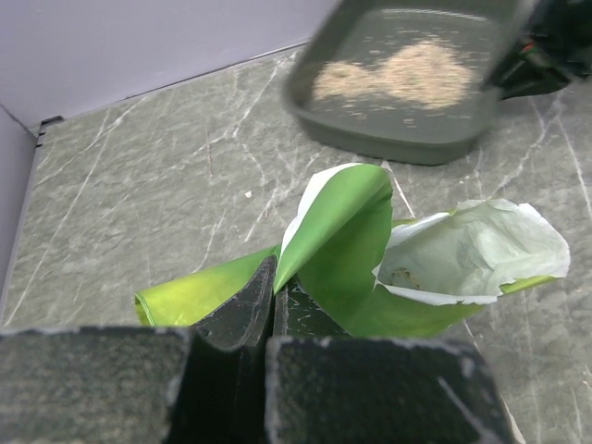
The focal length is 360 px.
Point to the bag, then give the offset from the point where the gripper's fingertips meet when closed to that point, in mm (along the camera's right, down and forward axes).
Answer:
(351, 251), offset (29, -7, -3)

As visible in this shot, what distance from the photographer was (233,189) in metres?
0.475

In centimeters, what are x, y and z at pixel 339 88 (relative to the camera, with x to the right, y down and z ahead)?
(6.6, -20.3, 53.8)

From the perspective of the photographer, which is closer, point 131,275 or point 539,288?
point 539,288

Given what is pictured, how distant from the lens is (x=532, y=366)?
31.3cm

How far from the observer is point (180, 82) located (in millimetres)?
619

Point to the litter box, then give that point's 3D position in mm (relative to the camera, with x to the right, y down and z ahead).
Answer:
(388, 138), at (103, -94, 395)

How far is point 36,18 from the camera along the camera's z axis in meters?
0.518

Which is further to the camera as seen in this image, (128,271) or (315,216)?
(128,271)

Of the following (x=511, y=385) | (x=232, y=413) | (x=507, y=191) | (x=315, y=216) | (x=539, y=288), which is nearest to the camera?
(x=232, y=413)

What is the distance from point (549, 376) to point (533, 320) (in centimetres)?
4.8

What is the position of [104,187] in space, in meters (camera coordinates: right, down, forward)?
(-0.274, -0.054, 0.519)

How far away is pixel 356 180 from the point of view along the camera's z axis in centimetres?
12.9

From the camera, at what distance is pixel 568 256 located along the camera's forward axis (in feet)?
0.575

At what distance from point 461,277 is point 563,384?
0.206m

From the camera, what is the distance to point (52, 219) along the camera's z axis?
1.656 ft

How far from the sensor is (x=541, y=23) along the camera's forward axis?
331 millimetres

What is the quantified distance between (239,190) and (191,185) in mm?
70

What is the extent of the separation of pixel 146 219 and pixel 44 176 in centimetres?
22.0
